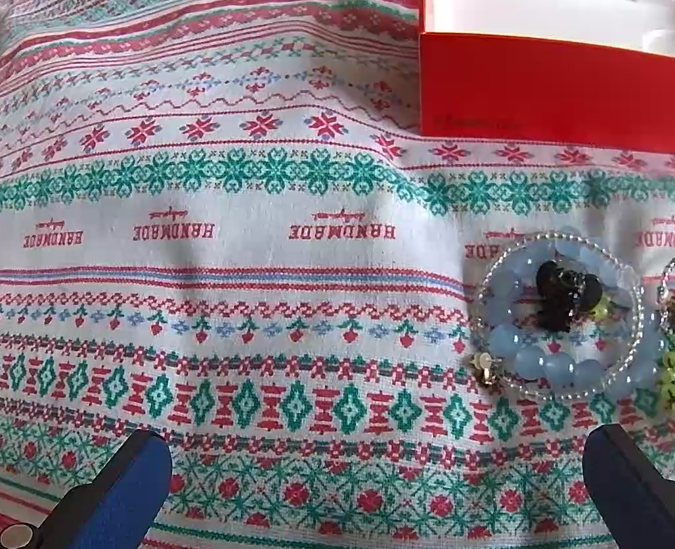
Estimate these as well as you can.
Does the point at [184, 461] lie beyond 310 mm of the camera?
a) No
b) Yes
a
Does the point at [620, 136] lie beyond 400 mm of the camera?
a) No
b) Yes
a
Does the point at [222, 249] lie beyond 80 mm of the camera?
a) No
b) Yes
b
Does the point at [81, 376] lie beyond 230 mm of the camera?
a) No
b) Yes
a
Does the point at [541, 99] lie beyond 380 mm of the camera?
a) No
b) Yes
a
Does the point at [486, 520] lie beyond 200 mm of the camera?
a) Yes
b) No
b
